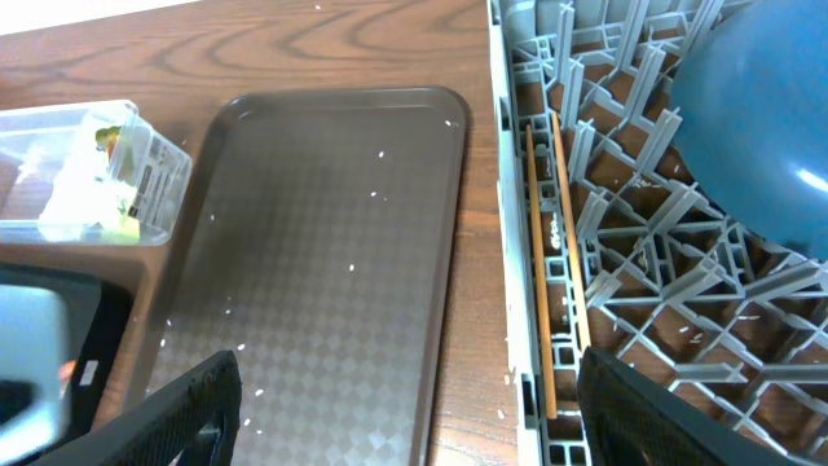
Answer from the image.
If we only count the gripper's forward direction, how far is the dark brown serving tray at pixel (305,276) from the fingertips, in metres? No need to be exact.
The dark brown serving tray at pixel (305,276): 0.28 m.

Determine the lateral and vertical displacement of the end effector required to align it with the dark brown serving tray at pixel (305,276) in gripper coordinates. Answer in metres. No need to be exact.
Aligning the claw with the dark brown serving tray at pixel (305,276) in the end effector's frame takes 0.10 m to the left and 0.14 m down.

